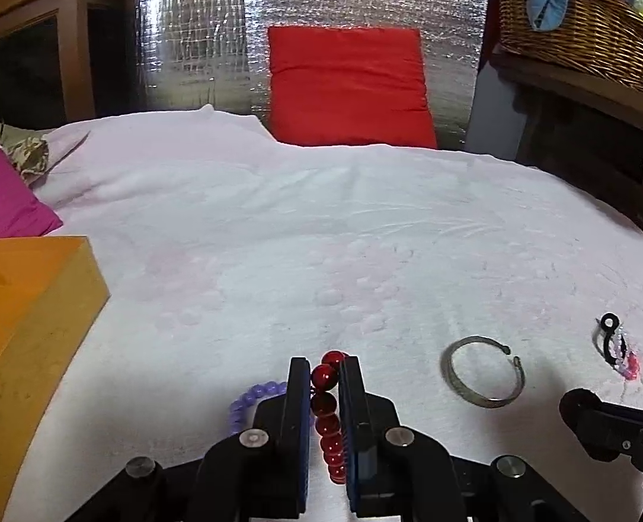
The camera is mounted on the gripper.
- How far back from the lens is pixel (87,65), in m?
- about 0.665 m
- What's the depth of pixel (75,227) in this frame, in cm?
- about 42.0 cm
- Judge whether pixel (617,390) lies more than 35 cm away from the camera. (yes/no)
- no
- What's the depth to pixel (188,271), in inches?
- about 13.0 in
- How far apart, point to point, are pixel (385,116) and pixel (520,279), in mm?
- about 589 mm
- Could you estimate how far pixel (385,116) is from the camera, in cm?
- about 80.0 cm
